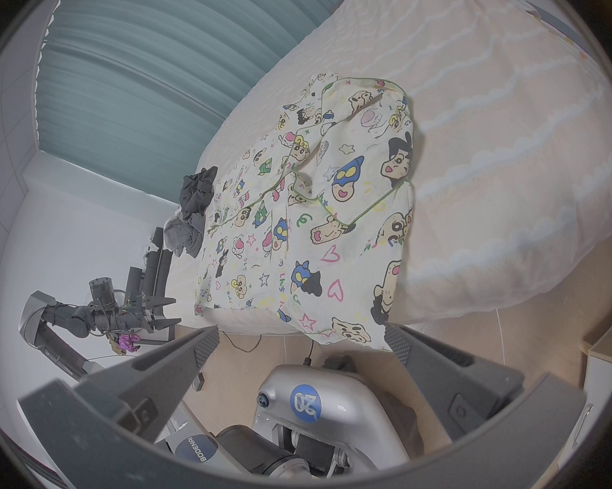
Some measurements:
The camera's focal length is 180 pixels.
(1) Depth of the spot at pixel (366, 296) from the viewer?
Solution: Its depth is about 16.7 centimetres.
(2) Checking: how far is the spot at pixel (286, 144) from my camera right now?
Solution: Approximately 34.7 centimetres.
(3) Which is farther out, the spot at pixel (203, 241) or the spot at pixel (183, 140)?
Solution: The spot at pixel (183, 140) is the more distant one.
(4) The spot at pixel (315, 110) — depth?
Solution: Depth: 31.9 centimetres.
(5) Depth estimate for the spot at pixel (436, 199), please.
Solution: The depth is 14.4 centimetres.
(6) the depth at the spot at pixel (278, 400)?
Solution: Roughly 38.3 centimetres.
